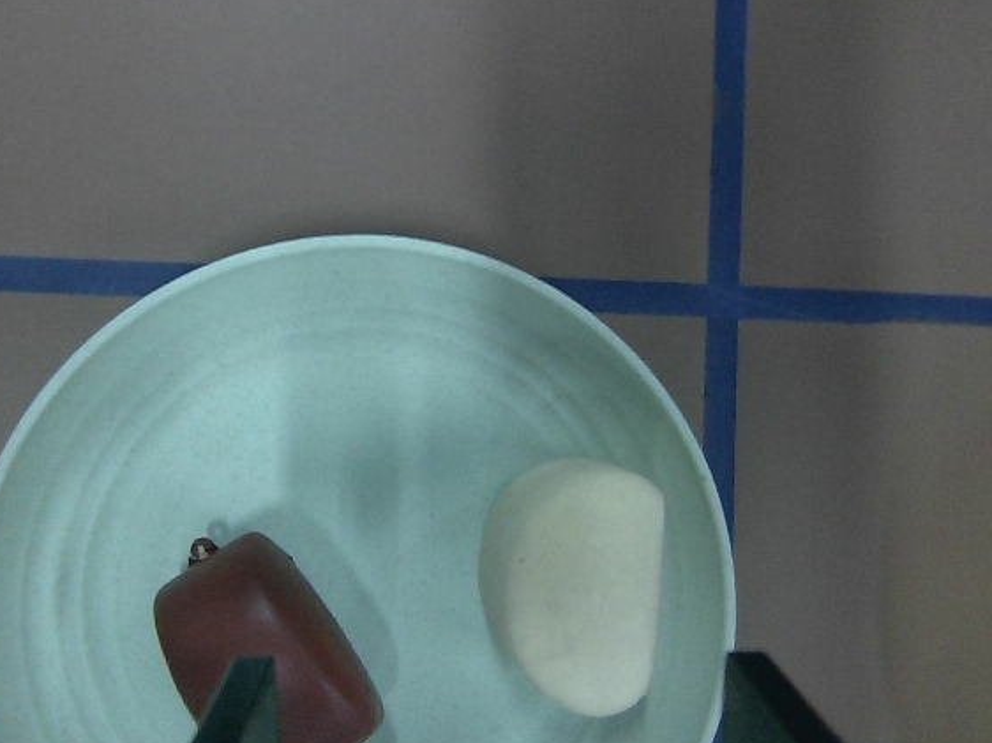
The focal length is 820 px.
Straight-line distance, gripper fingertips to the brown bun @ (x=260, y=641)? 66 mm
